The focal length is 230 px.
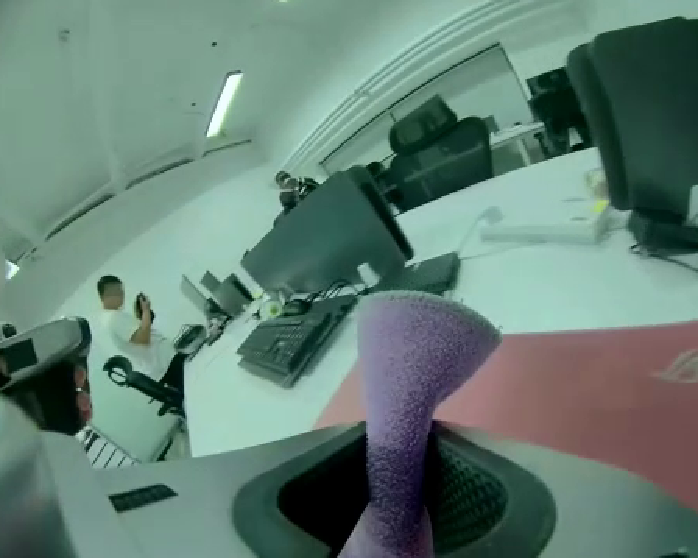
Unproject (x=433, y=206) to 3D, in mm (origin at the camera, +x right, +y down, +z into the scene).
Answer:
(329, -297, 890)

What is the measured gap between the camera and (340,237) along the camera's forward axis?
546 mm

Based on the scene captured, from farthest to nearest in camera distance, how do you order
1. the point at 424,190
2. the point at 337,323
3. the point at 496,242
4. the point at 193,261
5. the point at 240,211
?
the point at 240,211
the point at 193,261
the point at 424,190
the point at 337,323
the point at 496,242

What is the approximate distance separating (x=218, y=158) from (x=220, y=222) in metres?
1.313

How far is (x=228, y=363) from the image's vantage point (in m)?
0.839

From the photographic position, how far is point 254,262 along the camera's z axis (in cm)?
92.6

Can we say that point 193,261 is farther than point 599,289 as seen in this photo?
Yes

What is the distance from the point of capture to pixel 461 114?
2.550 meters

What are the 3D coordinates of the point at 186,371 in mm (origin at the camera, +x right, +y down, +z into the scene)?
(-1131, 590, 1434)

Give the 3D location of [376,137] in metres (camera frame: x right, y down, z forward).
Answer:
(0.356, -2.243, 3.500)

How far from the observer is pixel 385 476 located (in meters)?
0.074

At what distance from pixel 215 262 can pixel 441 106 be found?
3.906 metres

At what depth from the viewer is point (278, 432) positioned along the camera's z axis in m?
0.328

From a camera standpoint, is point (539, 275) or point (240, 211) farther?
point (240, 211)

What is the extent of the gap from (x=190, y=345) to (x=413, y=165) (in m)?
2.149

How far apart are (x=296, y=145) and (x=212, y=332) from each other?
3.498 m

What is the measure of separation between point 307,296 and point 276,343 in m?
0.306

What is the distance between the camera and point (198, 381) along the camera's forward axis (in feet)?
3.159

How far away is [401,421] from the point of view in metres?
0.078

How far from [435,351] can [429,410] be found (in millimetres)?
24

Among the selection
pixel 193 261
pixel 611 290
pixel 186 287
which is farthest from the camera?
pixel 193 261

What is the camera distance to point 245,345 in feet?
2.306

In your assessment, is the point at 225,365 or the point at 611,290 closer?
the point at 611,290
